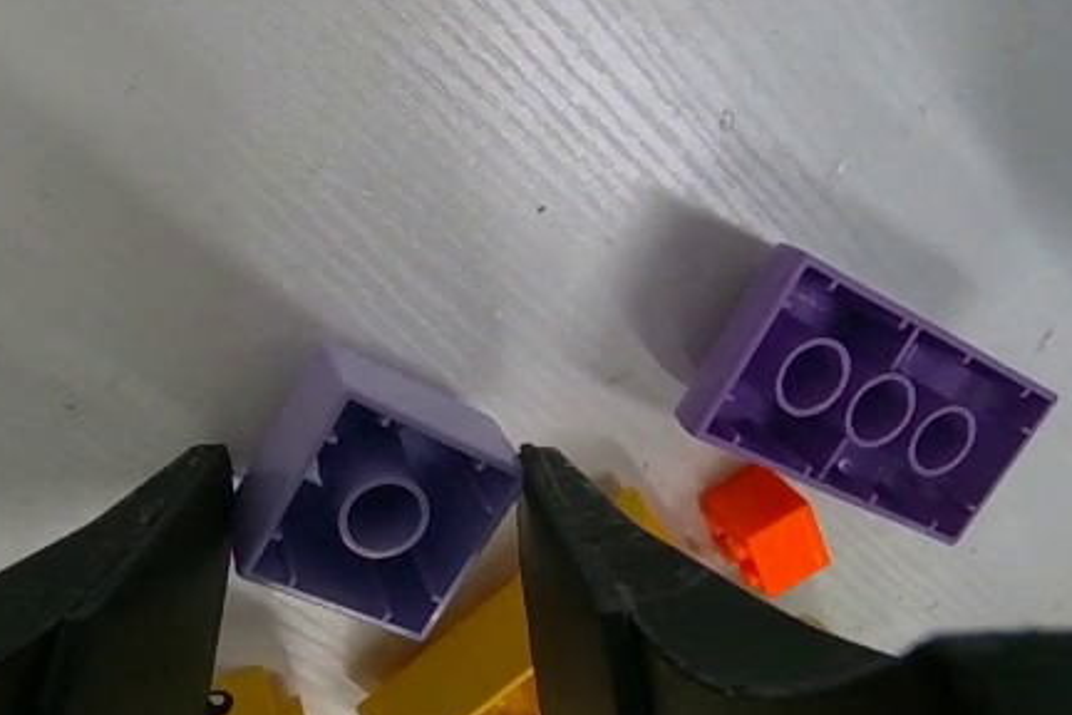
**Question:** How wide is the purple lego located at x=830, y=386, for grasping purposes?
(A) 31 mm
(B) 17 mm
(C) 55 mm
**Answer:** A

**Question:** depth from camera for the purple lego located at x=830, y=386
(A) 152 mm
(B) 235 mm
(C) 98 mm
**Answer:** A

